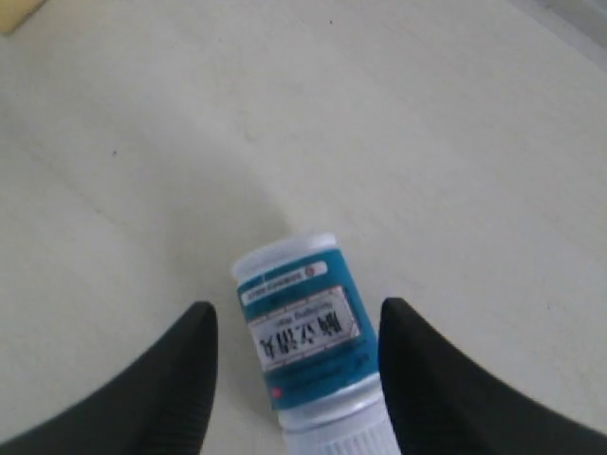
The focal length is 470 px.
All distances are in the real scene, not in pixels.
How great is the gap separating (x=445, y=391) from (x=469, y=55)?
0.17 metres

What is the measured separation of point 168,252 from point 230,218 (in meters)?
0.03

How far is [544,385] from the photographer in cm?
16.9

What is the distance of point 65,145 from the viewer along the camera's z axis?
18.5cm

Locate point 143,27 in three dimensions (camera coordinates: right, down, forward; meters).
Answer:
(-0.068, -0.078, 0.203)

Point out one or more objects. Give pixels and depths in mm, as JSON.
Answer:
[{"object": "bottle", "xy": [303, 342], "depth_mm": 135}]

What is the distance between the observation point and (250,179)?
0.19m

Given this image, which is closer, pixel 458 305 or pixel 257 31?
pixel 458 305

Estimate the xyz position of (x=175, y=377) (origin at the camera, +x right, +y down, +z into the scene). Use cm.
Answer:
(-2.2, 3.0, 8.3)

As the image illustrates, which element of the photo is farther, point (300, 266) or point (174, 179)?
point (174, 179)

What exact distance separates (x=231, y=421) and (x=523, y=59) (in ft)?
0.63

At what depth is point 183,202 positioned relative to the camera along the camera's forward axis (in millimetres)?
181

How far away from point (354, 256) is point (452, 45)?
10.8 centimetres

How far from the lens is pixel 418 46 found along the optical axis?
0.21 meters

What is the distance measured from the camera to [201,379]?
101 mm

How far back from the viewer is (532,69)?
209mm

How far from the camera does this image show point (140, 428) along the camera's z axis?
65 mm

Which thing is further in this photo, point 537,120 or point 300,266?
point 537,120
